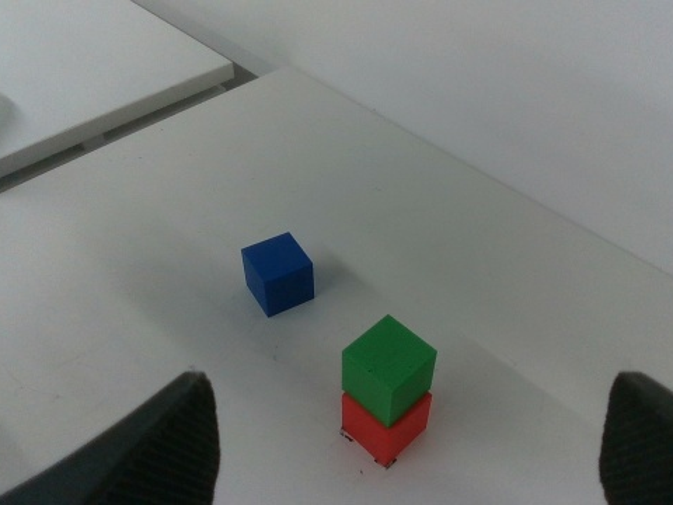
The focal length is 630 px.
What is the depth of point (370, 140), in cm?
79.3
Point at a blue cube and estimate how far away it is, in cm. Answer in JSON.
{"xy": [279, 271], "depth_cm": 57.2}
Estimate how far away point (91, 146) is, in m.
0.82
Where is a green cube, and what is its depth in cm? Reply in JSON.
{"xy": [387, 358], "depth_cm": 45.2}
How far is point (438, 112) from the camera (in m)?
0.77
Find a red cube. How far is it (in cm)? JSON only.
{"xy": [384, 441], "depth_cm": 47.9}
